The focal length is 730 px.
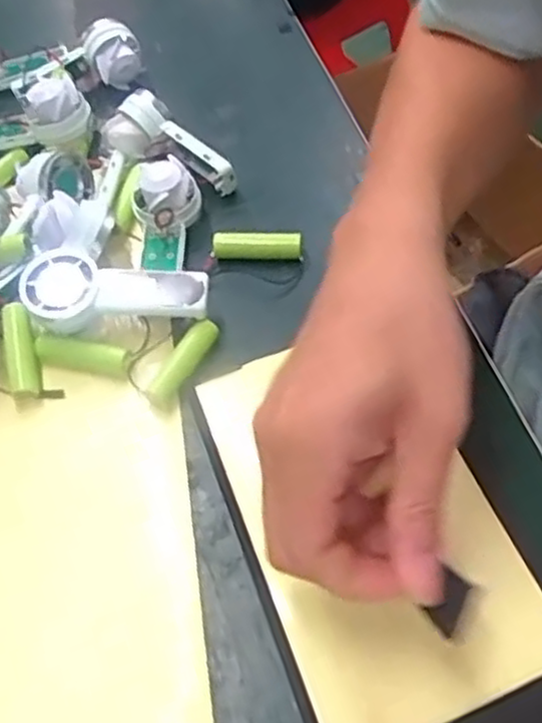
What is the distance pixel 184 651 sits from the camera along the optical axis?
306 mm

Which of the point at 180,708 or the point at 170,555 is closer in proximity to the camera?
the point at 180,708

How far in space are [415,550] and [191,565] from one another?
0.348ft

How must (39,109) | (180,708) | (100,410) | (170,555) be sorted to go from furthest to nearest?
1. (39,109)
2. (100,410)
3. (170,555)
4. (180,708)

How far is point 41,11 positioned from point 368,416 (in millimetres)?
528

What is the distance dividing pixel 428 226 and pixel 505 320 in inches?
8.93

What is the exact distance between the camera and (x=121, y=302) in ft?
1.226

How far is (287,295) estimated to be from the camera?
400mm

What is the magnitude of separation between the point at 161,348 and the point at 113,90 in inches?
8.92

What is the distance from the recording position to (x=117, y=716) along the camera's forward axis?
0.301 metres

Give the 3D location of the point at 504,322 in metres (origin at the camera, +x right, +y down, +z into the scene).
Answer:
(0.156, -0.027, 0.484)

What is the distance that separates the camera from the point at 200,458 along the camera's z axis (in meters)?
0.353

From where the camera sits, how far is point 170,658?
30.7 centimetres

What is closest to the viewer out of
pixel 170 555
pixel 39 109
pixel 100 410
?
pixel 170 555

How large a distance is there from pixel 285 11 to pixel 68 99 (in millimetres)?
199

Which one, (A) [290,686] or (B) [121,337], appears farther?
(B) [121,337]

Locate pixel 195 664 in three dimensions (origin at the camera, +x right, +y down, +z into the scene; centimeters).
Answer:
(-2.9, 11.8, 30.3)

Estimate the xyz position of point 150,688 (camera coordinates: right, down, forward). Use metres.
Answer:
(-0.047, 0.126, 0.303)

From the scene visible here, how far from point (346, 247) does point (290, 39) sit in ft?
1.024

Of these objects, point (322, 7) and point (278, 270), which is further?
point (322, 7)

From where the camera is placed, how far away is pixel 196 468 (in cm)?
35.1

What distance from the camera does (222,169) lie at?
1.400 ft

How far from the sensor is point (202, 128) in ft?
1.575
